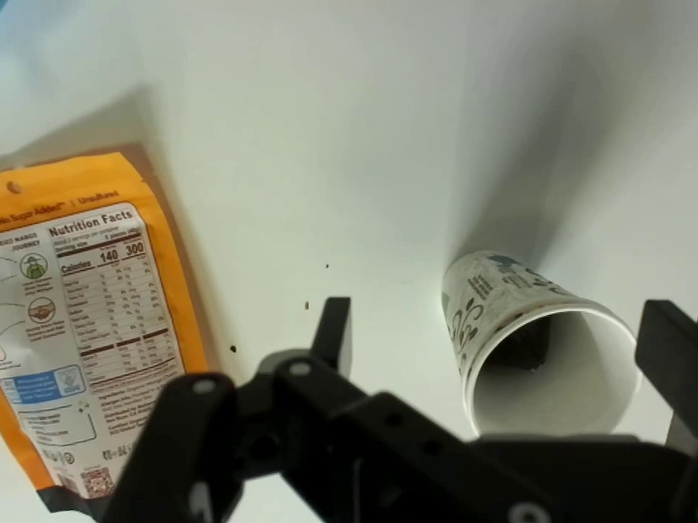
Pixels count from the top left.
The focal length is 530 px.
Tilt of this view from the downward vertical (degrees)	20
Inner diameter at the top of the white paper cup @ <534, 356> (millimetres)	76
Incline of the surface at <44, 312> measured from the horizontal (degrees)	26
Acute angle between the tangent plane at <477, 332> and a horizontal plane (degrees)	82
